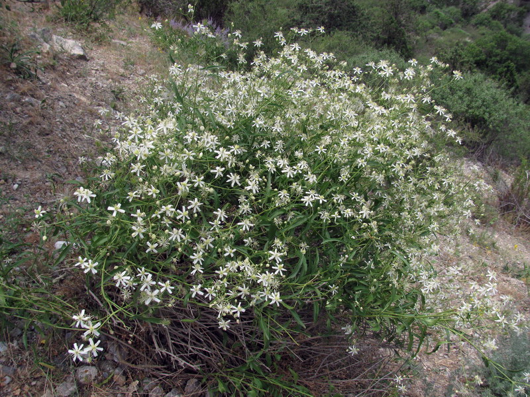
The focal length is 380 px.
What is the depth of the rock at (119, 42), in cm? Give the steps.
Edges: (111, 40), (127, 44)
Actual span ≈ 26.1 cm
Span in the image = sqrt((127 - 111)^2 + (44 - 40)^2) = 16 px
Depth = focal length * actual span / span in the image = 380 * 26.1 / 16 = 619.9 cm
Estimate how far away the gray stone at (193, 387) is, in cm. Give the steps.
Edges: (191, 378), (191, 396)
Actual span ≈ 11.8 cm
Span in the image = 396 - 378 = 18 px
Depth = focal length * actual span / span in the image = 380 * 11.8 / 18 = 249.1 cm
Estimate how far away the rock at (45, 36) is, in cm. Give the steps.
Edges: (37, 34), (52, 34)
Actual span ≈ 20.3 cm
Span in the image = 52 - 37 = 15 px
Depth = focal length * actual span / span in the image = 380 * 20.3 / 15 = 514.3 cm
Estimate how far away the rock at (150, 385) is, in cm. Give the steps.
Edges: (141, 385), (157, 385)
Actual span ≈ 9.7 cm
Span in the image = 157 - 141 = 16 px
Depth = focal length * actual span / span in the image = 380 * 9.7 / 16 = 230.4 cm
